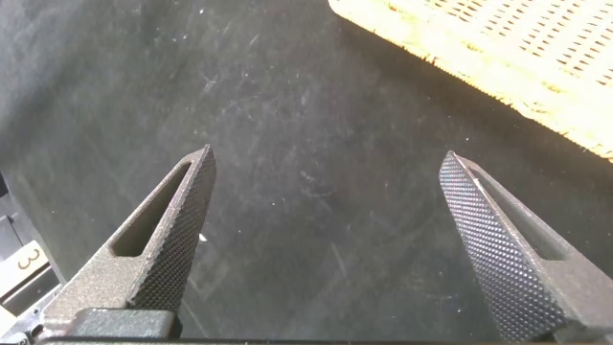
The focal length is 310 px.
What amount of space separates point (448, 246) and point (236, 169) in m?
0.212

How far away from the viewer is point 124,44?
0.423 m

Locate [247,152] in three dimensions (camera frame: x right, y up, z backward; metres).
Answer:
(-0.059, 0.024, -0.324)

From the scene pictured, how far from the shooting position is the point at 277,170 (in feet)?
1.010

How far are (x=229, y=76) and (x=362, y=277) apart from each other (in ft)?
0.826

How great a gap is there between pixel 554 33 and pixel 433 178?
135mm

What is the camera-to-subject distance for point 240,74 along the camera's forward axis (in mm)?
340

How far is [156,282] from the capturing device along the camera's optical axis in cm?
8.3

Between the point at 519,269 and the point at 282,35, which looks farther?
the point at 282,35

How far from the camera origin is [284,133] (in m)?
0.310

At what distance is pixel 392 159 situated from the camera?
0.871 ft

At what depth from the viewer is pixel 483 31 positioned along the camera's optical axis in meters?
0.243

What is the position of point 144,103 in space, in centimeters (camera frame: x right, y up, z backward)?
(-20.3, 9.1, -39.2)

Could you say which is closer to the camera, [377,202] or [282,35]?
[377,202]

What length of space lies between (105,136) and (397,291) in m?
0.404

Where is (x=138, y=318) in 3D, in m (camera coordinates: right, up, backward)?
(-0.036, -0.031, -0.067)

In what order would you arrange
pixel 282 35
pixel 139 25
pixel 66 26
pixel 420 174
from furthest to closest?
pixel 66 26 → pixel 139 25 → pixel 282 35 → pixel 420 174

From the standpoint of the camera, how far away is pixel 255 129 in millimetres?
324

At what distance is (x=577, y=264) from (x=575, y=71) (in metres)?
0.206

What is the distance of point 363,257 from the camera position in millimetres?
264

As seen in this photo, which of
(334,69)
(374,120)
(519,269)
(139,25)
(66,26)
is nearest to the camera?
(519,269)

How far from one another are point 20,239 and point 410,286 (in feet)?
1.950

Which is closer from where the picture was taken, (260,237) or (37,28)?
(260,237)
